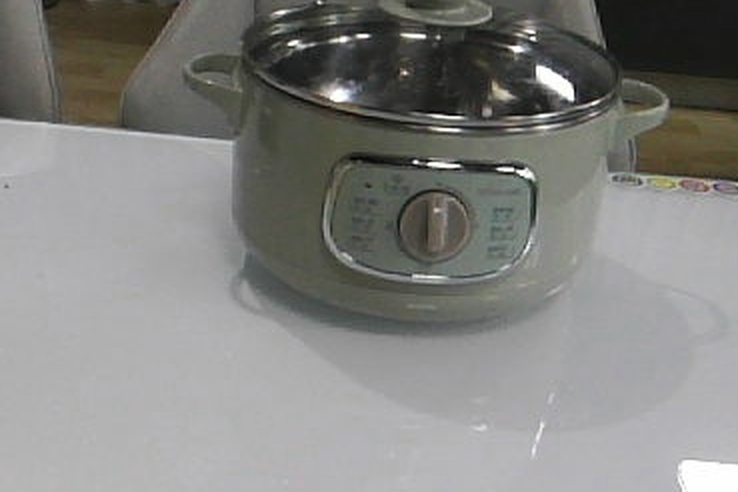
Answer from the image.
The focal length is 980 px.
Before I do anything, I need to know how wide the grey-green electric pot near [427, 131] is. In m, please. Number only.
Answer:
0.250
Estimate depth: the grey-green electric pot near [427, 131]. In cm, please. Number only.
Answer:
52.5
